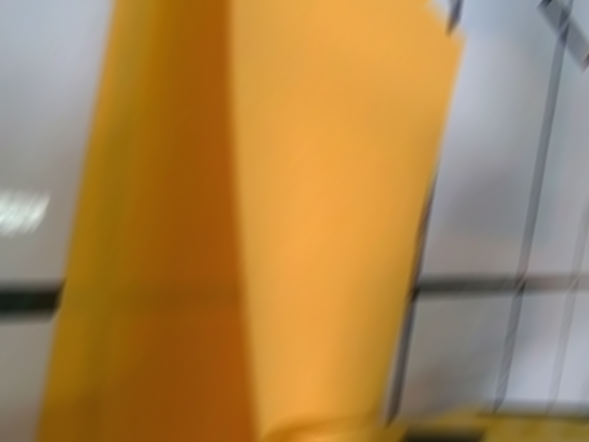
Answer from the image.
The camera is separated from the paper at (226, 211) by 9.6cm.
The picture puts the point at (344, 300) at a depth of 12.9cm.
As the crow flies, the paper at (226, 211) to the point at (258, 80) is 2.2cm.
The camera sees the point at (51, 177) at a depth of 7.2cm.
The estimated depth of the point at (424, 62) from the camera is 14.6cm.
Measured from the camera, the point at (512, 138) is 21.0cm away.
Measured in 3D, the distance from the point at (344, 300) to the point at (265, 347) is 2.7cm.
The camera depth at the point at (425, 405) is 17.8cm.
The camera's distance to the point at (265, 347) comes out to 10.9cm.
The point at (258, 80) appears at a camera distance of 9.9cm.
